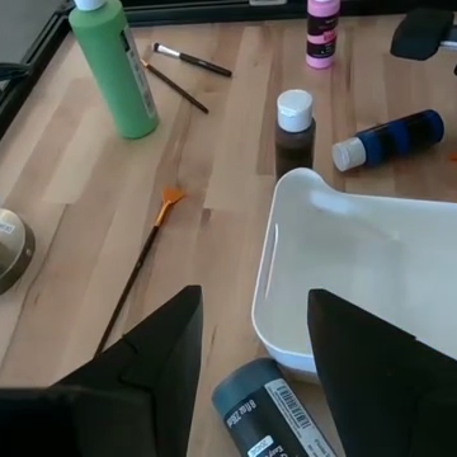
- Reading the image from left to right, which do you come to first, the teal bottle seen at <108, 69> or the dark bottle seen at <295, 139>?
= the teal bottle
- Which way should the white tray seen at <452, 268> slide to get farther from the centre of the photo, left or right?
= right
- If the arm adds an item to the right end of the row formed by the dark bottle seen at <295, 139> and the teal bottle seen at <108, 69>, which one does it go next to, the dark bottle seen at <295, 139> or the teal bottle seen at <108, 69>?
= the dark bottle
